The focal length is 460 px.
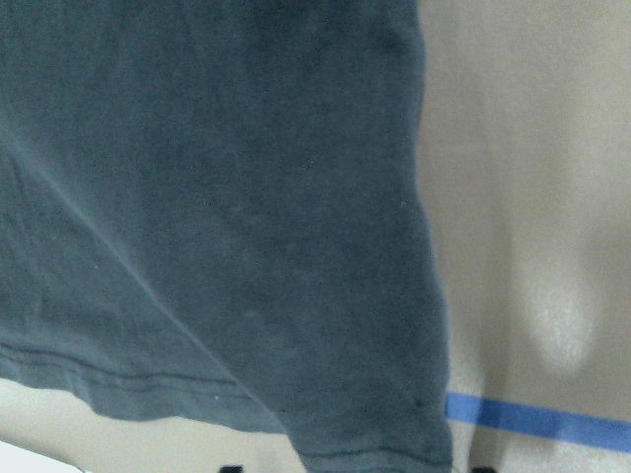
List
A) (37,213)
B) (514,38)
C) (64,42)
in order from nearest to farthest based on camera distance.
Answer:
(514,38) → (64,42) → (37,213)

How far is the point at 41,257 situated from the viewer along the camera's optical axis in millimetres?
192

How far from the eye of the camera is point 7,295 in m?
0.204

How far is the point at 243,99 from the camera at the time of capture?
13.1 cm

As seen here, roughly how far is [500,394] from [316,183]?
3.22 inches

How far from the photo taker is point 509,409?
0.134 metres

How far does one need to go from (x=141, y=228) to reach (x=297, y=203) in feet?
0.189

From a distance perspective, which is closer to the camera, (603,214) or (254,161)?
(603,214)

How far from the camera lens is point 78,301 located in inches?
7.52

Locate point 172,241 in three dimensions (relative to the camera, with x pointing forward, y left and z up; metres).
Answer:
(0.152, 0.048, -0.002)

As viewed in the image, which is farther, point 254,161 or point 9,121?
point 9,121

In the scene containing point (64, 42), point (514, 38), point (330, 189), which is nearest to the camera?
point (514, 38)

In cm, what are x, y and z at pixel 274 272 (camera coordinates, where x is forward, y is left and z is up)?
(14.3, 1.3, -1.2)

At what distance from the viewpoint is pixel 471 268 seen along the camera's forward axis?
0.126m

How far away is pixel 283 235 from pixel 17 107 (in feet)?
0.363

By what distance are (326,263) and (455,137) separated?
0.166 feet

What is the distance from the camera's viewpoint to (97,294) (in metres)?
0.186

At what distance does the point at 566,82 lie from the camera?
0.347 ft

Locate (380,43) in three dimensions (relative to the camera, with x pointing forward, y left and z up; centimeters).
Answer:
(11.3, -1.6, 4.8)

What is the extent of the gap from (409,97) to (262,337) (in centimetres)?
8.7

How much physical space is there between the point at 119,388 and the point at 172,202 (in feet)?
0.317

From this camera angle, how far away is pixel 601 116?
0.344ft

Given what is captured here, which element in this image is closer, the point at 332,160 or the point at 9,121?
the point at 332,160
